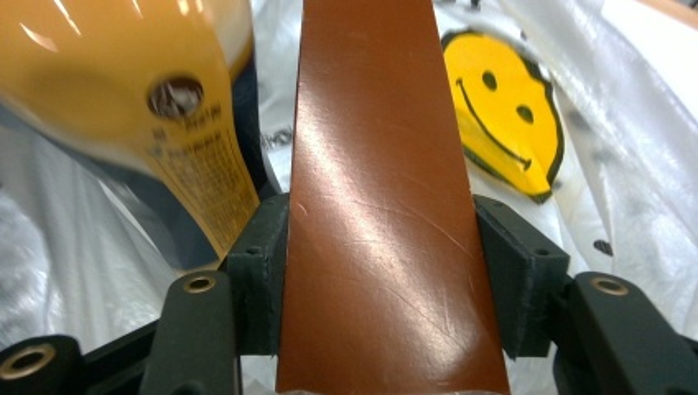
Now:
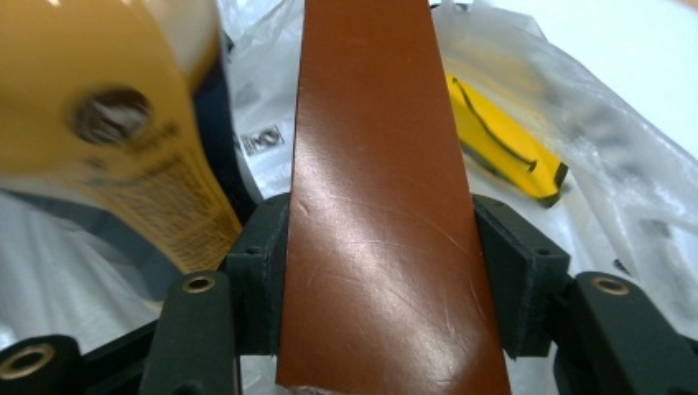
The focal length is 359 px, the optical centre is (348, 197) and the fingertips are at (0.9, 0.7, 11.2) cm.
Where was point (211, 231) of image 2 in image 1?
[236, 205]
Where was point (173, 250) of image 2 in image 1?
[205, 221]
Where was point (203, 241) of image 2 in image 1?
[230, 214]
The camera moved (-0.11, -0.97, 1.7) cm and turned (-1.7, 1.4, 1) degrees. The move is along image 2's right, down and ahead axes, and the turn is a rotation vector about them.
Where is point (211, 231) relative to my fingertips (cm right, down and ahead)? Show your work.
Match in image 1: (236, 205)
Lens distortion: small
Without the rotation = (236, 205) rotated by (1.7, -1.4, -1) degrees = (226, 196)
Parallax in y = 196 − 231 = -35 px
Pixels from centre = 196 − 197 = -1 px
Depth = (focal length × move down − pixels from centre × move ahead) / parallax = (359 × (-0.97) − (-1) × 1.7) / (-35) = (-348.23 − (-1.7)) / (-35) = -346.53 / (-35) = 9.9 cm
Right of the camera = (x − centre x) × depth / focal length = (211 − 348) × 9.9 / 359 = -3.8 cm
Down from the camera = (y − centre y) × depth / focal length = (231 − 197) × 9.9 / 359 = 0.9 cm
Offset = (right, down, depth) − fingertips = (-3.8, 0.9, 9.9) − (0.9, 0.7, 11.2) = (-4.7, 0.2, -1.3) cm
Would closing now pinch that exact spot? maybe
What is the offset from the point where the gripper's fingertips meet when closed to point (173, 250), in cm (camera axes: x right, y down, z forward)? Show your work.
Match in image 1: (205, 221)
Lens distortion: small
Without the rotation = (205, 221) rotated by (1.7, -1.4, -1) degrees = (195, 213)
Parallax in y = 213 − 250 = -37 px
Pixels from centre = 213 − 197 = 16 px
Depth = (focal length × move down − pixels from centre × move ahead) / parallax = (359 × (-0.97) − 16 × 1.7) / (-37) = (-348.23 − 27.2) / (-37) = -375.43 / (-37) = 10.1 cm
Right of the camera = (x − centre x) × depth / focal length = (173 − 348) × 10.1 / 359 = -4.9 cm
Down from the camera = (y − centre y) × depth / focal length = (250 − 197) × 10.1 / 359 = 1.5 cm
Offset = (right, down, depth) − fingertips = (-4.9, 1.5, 10.1) − (0.9, 0.7, 11.2) = (-5.8, 0.8, -1.1) cm
Would closing now pinch that exact spot? no
